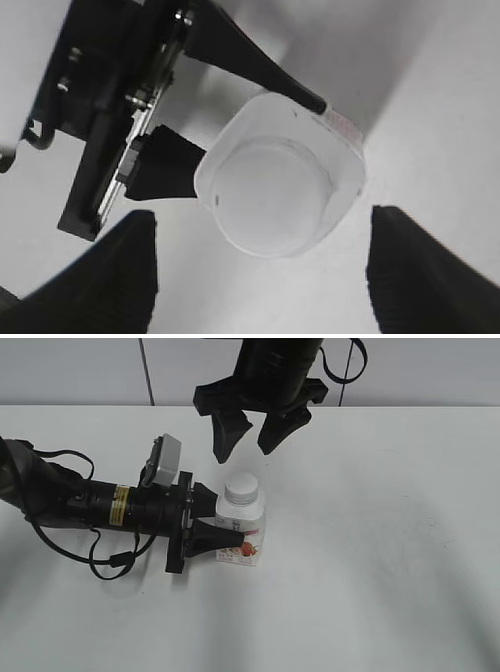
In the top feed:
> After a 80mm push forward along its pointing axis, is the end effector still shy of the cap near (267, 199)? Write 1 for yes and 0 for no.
0
